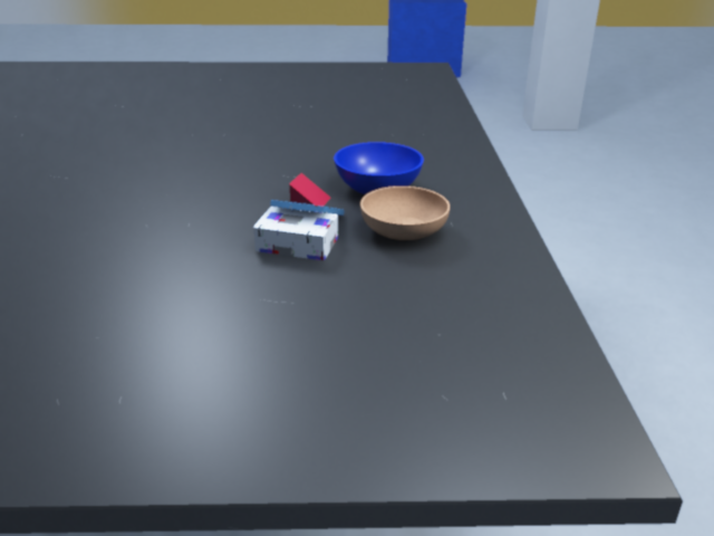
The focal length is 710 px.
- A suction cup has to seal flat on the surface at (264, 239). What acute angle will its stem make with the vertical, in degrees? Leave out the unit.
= 90
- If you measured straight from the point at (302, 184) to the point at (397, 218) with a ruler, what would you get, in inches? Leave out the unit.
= 5.9
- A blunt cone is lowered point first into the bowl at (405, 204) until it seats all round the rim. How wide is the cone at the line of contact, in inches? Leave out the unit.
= 4.4
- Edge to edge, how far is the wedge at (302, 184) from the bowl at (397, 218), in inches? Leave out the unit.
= 3.1
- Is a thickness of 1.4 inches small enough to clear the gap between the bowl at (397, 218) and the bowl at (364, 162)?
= No.
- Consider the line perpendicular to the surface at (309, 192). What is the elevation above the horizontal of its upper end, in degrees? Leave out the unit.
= 56
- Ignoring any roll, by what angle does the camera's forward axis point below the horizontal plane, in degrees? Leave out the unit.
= 30
